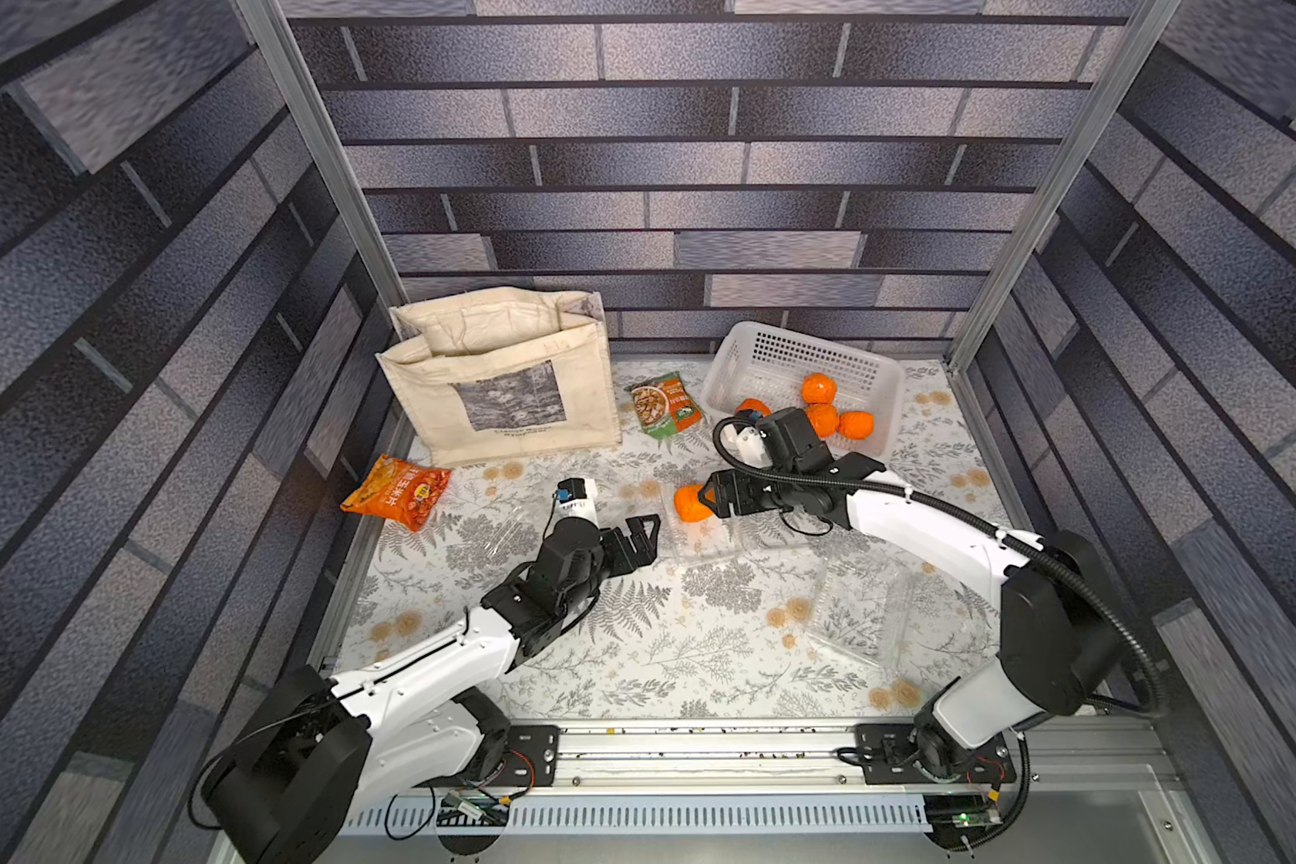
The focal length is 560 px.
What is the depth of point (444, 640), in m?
0.544
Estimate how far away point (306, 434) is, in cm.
87.2
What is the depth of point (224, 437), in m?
0.706
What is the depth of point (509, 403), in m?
0.961
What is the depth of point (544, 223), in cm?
102.7
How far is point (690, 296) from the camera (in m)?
1.161
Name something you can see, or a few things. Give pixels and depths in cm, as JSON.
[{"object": "aluminium base rail", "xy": [714, 777], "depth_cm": 74.9}, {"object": "cream canvas Monet tote bag", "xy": [483, 374], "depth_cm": 86.9}, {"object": "orange instant noodle packet", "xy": [405, 492], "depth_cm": 97.4}]
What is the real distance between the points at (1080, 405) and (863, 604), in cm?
47.8
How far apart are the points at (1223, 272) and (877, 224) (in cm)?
49.3
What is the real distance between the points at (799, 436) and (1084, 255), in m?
0.626
